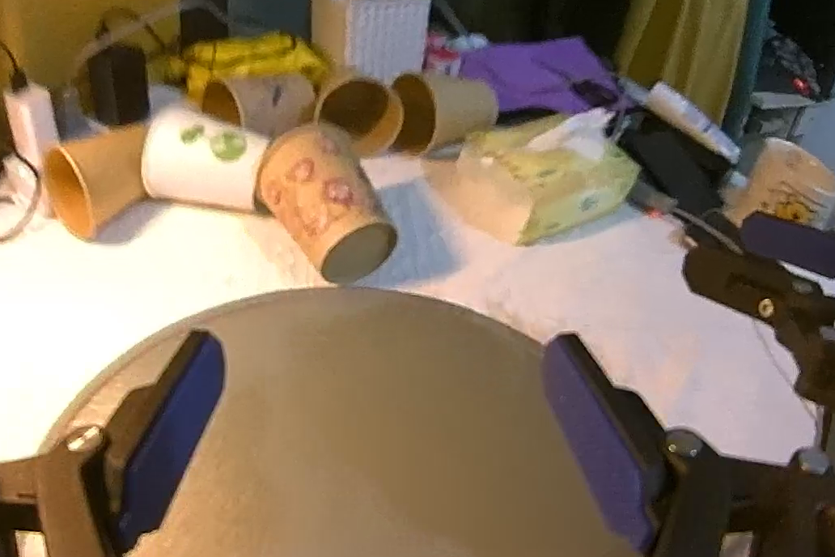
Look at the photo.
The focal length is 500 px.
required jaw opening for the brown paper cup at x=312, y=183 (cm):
5.8
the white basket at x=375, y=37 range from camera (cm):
45.2
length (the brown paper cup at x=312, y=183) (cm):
10.2
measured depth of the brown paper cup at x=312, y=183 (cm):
29.0
